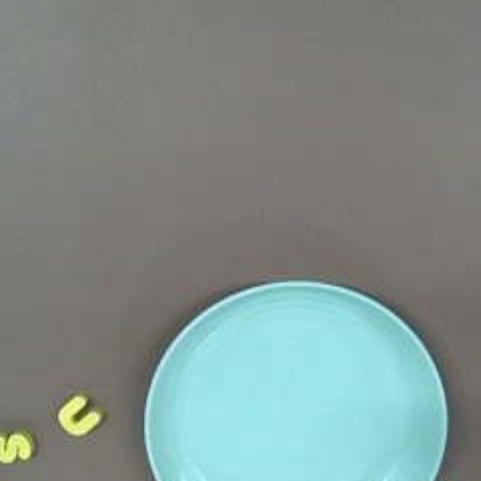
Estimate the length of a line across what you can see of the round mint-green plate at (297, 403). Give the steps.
Physical span ≈ 19.8 cm
Opposite edges: (145, 423), (445, 423)
Apparent span = 445 - 145 = 300 px
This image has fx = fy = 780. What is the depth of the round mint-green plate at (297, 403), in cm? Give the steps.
Distance = focal length × physical span / apparent span = 780 × 19.8 / 300 = 51.5 cm
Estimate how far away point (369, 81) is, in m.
0.483
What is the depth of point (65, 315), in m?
0.510
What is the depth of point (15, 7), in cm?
46.4
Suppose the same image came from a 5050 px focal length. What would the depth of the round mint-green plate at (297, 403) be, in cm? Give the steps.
Distance = focal length × physical span / apparent span = 5050 × 19.8 / 300 = 333.3 cm
